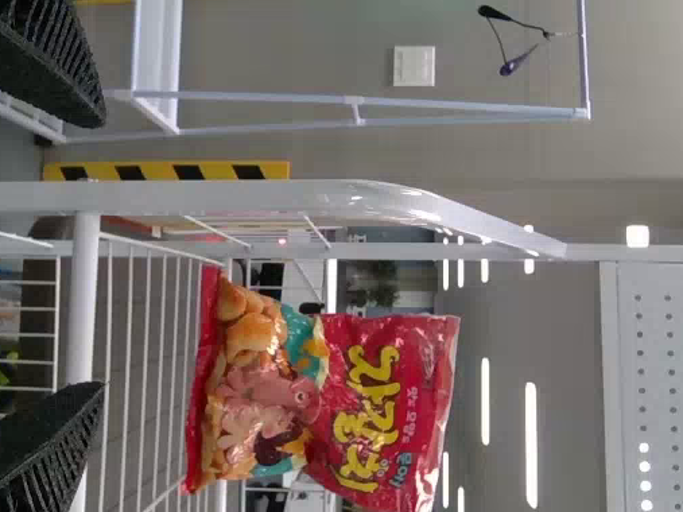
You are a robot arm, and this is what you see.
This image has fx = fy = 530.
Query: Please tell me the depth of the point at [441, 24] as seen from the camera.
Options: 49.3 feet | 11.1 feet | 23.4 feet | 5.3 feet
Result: 5.3 feet
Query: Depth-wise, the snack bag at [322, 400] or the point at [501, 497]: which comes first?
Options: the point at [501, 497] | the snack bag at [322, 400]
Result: the snack bag at [322, 400]
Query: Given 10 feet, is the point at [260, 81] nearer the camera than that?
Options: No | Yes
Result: Yes
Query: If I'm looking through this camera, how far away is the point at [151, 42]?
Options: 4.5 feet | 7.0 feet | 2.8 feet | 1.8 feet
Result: 4.5 feet
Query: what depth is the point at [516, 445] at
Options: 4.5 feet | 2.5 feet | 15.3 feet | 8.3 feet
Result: 15.3 feet
